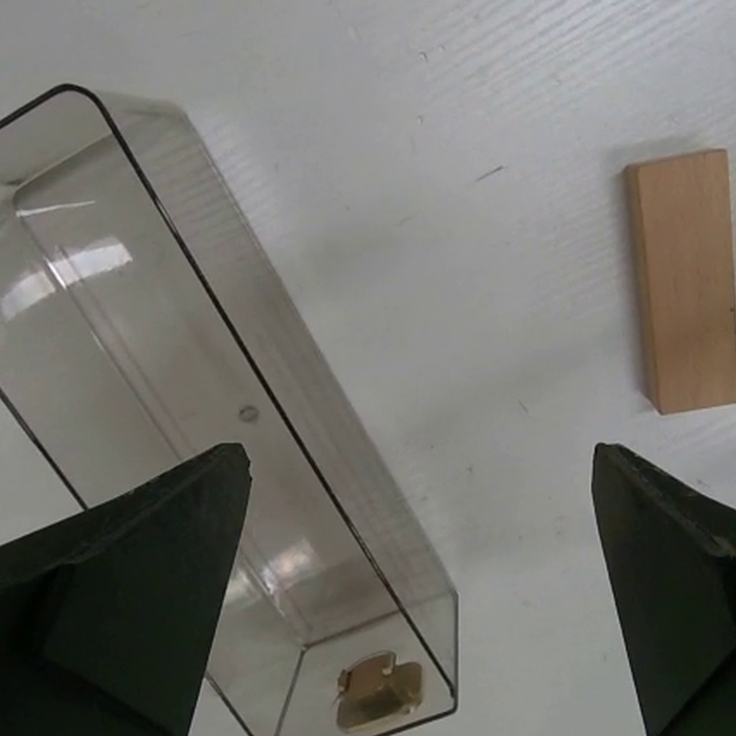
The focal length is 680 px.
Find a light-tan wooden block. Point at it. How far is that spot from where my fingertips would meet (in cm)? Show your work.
Where the fingertips would meet: at (414, 459), depth ≈ 14.9 cm
Light-tan wooden block: at (679, 195), depth ≈ 22.2 cm
Forward = object depth − fingertip depth = 22.2 − 14.9 = 7.3 cm
Right of the fingertips ≈ 8.5 cm
Down from the fingertips ≈ -7.9 cm
Straight-line distance = √(forward² + right² + down²) = √(7.3² + 8.5² + (-7.9)²) = 13.7 cm
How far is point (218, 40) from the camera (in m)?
0.22
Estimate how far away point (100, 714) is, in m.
0.09
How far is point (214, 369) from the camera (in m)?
0.26
